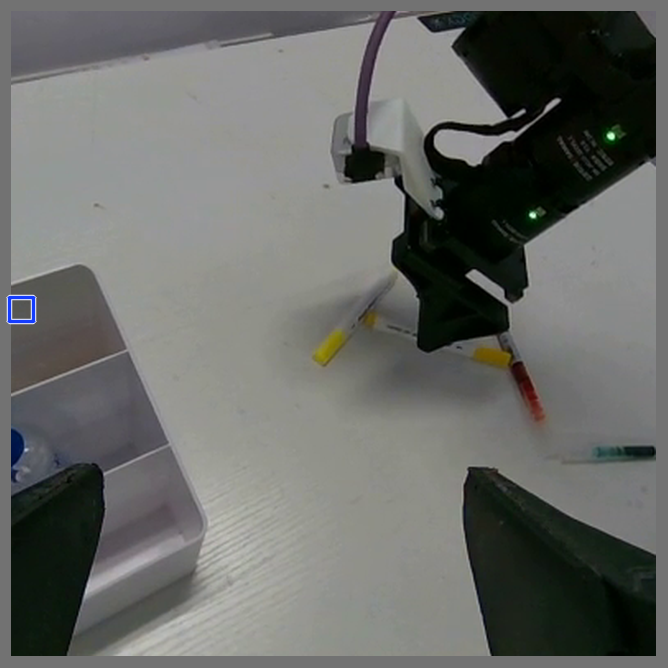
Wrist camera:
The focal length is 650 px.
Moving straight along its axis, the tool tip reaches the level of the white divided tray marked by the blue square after 17.1 centimeters.
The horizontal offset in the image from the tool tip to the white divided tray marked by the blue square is 14.4 centimeters left.
